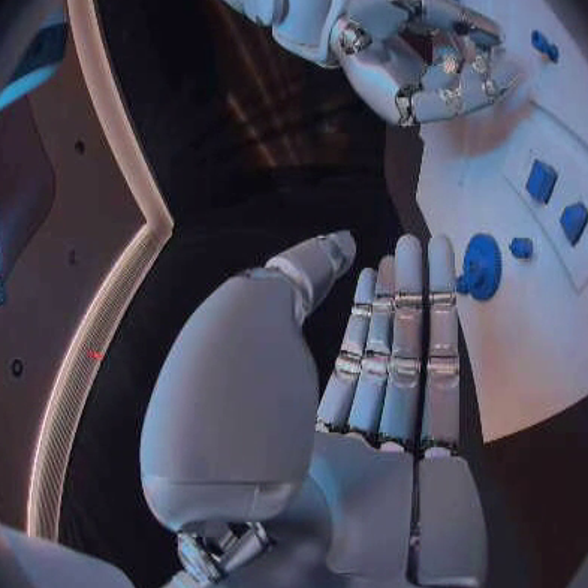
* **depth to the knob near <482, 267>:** 164 mm
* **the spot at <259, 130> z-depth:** 968 mm
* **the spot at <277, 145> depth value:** 1021 mm
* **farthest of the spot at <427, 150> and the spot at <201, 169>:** the spot at <201, 169>
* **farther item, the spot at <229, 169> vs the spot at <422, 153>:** the spot at <229, 169>
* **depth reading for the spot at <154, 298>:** 1053 mm
